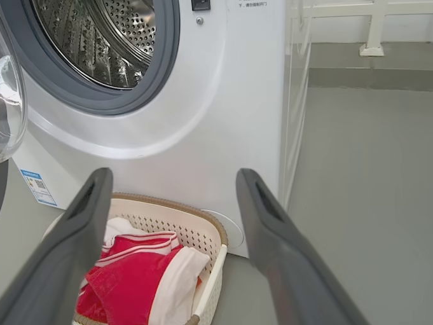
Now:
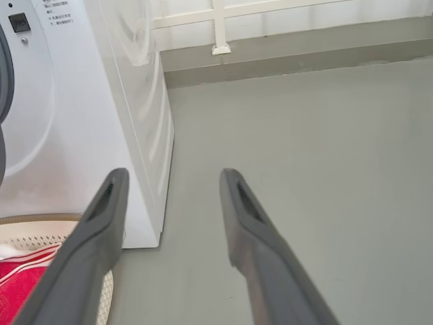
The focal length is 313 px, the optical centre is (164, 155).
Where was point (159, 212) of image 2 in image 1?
hidden
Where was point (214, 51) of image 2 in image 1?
[363, 51]
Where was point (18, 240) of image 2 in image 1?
[134, 218]
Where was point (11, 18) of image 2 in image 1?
out of view
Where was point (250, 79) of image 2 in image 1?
[399, 90]
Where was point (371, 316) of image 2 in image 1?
out of view
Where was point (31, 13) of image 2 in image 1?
out of view
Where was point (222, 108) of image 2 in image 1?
[362, 119]
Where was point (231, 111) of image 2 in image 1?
[372, 125]
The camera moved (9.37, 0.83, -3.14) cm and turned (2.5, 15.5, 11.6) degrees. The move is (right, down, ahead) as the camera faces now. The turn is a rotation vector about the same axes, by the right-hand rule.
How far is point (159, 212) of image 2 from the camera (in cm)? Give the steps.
In image 1: hidden, so can't triangulate
Depth: about 67.0 cm
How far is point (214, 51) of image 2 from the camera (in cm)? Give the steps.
In image 1: (363, 51)
Lens distortion: small
With the camera's turn undone = (363, 51) rotated by (-2.5, -15.5, -11.6) degrees = (238, 51)
Disparity in x = 238 - 214 = 24 px
Pixels from centre = 238 - 164 = 74 px
Depth = (focal length * move right - pixels from centre * move ahead) / disparity = (313 * 9.37 - 74 * (-3.14)) / 24 = (2932.81 - (-232.36)) / 24 = 3165.17 / 24 = 131.9 cm
